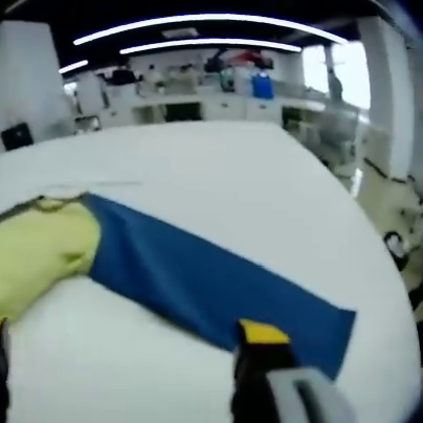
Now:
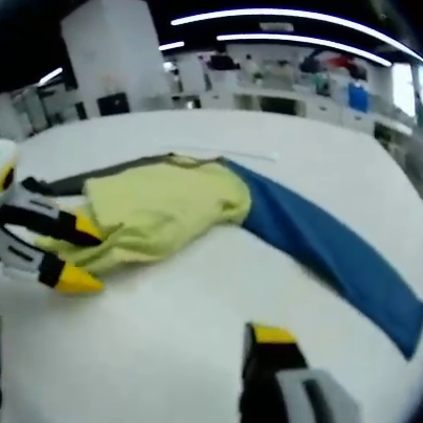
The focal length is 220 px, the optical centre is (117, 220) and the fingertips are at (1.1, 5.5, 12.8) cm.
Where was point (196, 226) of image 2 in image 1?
[35, 286]
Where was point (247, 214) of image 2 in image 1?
[93, 261]
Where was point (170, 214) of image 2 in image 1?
[12, 274]
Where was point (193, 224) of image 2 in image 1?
[31, 284]
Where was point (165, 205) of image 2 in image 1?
[14, 264]
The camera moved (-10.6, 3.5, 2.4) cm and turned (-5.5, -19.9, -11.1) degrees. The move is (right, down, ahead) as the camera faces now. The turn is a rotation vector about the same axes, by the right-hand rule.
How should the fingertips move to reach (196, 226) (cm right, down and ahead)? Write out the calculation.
Same point in image 1: (35, 286)
Lens distortion: too large to triangulate
Depth: about 23.5 cm
Right of the camera: about 8.8 cm
Down from the camera: about 0.7 cm
From the fingertips = (right, down, depth) - fingertips = (8.8, 0.7, 23.5) - (1.1, 5.5, 12.8) = (7.7, -4.8, 10.7) cm
Between the fingers? no
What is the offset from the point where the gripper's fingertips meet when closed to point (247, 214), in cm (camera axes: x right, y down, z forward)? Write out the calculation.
Same point in image 1: (93, 261)
Lens distortion: too large to triangulate
Depth: about 24.2 cm
Right of the camera: about 16.3 cm
Down from the camera: about -0.8 cm
From the fingertips = (right, down, depth) - fingertips = (16.3, -0.8, 24.2) - (1.1, 5.5, 12.8) = (15.2, -6.3, 11.4) cm
Between the fingers? no
